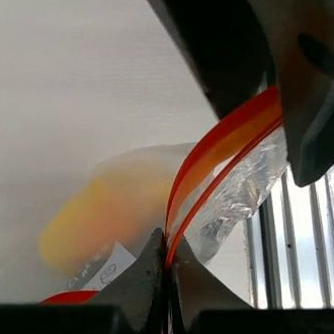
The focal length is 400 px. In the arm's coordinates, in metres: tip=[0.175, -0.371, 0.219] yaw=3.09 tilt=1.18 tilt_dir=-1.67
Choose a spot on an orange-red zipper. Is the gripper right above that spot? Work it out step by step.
Orange-red zipper: pixel (225, 142)
Where the gripper would land: (166, 237)
Gap right in the picture: about 0.018 m
Gap up in the picture: about 0.028 m
Picture right, in the arm's axes = (cos(yaw), sin(yaw)) = (cos(3.09), sin(3.09)) = (-0.999, 0.052)
Picture up, in the arm's axes = (-sin(yaw), cos(yaw)) = (-0.052, -0.999)
Move = gap right * picture right + gap up * picture up = 0.018 * (-0.999, 0.052) + 0.028 * (-0.052, -0.999) = (-0.019, -0.027) m
New position = tip + move = (0.175, -0.371) + (-0.019, -0.027) = (0.156, -0.398) m
Length of the move = sqrt((-0.019)^2 + (-0.027)^2) = 0.033 m
Lined up (within 0.02 m)? 0.033 >= 0.02, so no
